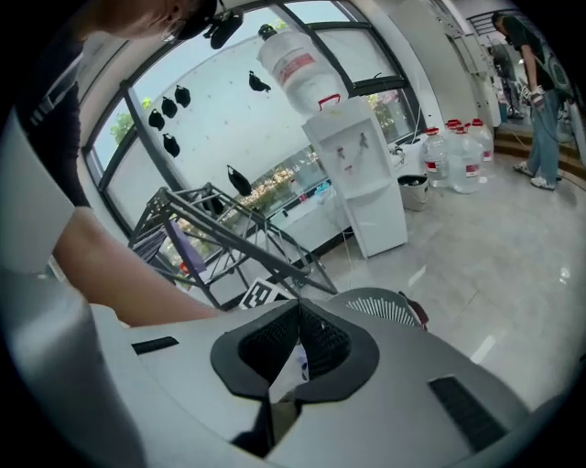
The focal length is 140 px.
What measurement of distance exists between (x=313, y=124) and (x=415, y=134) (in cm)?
159.5

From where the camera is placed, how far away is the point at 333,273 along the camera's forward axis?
2.954 feet

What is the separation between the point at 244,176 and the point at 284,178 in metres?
0.336

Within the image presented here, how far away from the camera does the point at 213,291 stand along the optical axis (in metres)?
1.052

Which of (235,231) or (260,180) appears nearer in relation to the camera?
(260,180)

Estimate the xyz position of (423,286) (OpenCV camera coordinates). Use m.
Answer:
(0.598, 0.263, 0.520)

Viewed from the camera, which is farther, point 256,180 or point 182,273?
point 182,273

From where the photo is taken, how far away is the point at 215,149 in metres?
0.927

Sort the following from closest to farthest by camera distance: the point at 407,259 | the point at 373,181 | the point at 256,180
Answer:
the point at 373,181, the point at 407,259, the point at 256,180

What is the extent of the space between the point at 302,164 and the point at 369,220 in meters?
0.785

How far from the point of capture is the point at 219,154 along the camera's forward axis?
3.115 ft

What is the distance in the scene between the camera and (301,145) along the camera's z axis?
42.04 inches

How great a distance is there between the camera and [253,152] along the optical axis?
1.008 metres

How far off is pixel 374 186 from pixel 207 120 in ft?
4.344

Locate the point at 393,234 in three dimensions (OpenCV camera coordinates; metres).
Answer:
(0.526, 0.009, 0.707)

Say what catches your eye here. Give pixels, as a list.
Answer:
- basket (380, 306)

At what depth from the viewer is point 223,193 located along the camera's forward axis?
2.422ft

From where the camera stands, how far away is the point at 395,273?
2.176ft
